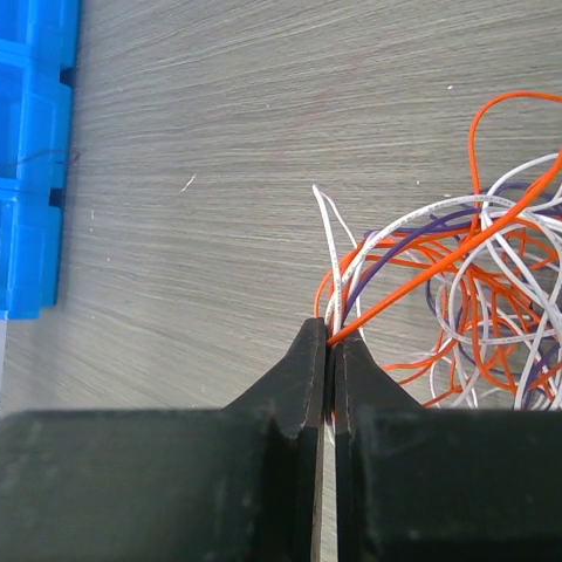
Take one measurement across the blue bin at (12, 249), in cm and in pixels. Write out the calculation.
Real size ≈ 14.5 cm
Edge pixels: (12, 192), (12, 317)
Apparent size = 317 - 192 = 125 px
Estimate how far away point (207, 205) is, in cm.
40.2
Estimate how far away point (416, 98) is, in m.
0.28
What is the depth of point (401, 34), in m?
0.29
